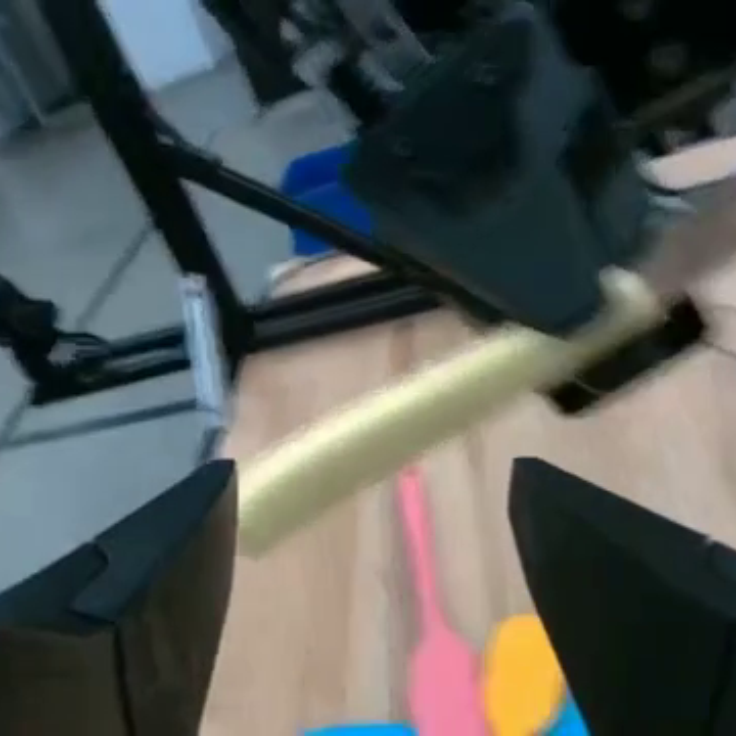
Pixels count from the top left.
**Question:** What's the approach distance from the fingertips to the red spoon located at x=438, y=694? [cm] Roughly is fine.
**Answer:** 18 cm

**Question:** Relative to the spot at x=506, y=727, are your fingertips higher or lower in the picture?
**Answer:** higher

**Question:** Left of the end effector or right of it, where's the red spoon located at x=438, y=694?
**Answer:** right

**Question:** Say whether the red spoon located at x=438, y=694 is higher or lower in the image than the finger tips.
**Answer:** lower

